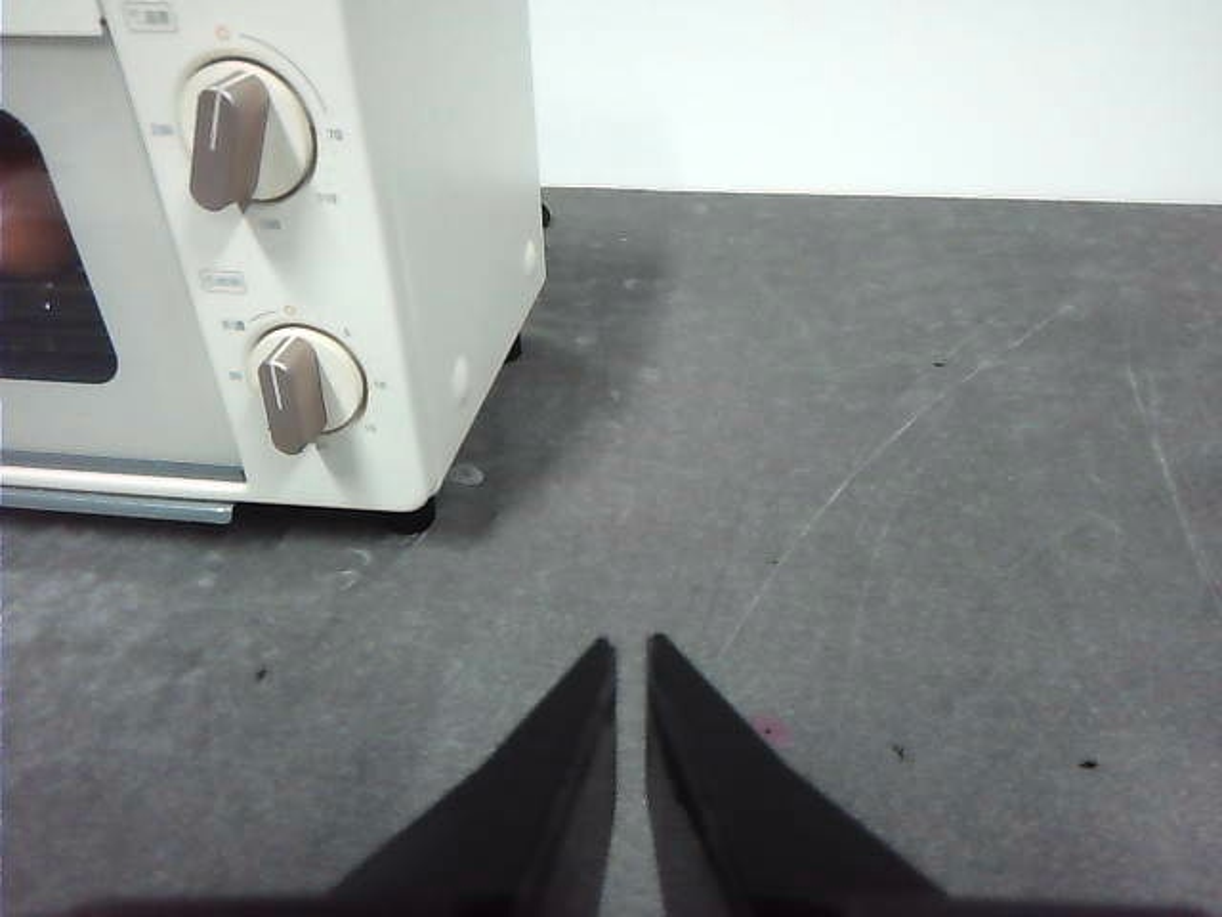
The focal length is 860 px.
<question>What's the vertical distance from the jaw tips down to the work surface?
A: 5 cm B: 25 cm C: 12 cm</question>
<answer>C</answer>
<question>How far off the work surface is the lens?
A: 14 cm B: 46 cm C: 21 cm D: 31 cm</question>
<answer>C</answer>
